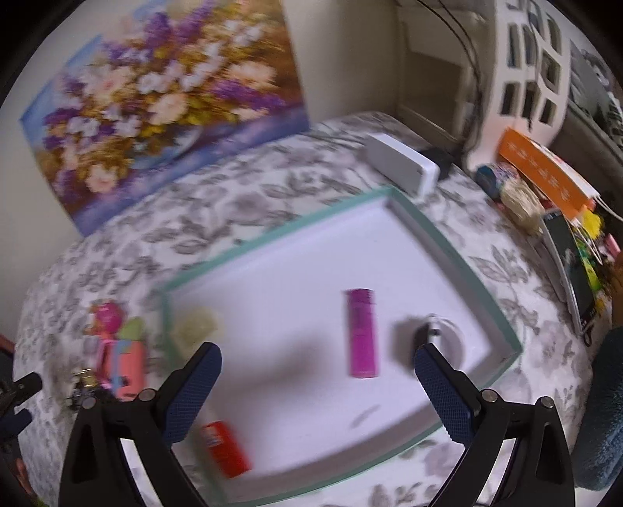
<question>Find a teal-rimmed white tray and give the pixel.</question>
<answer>(415, 260)</answer>
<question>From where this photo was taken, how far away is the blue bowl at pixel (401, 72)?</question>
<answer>Not visible.</answer>
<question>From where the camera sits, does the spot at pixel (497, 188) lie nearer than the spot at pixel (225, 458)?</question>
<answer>No.</answer>
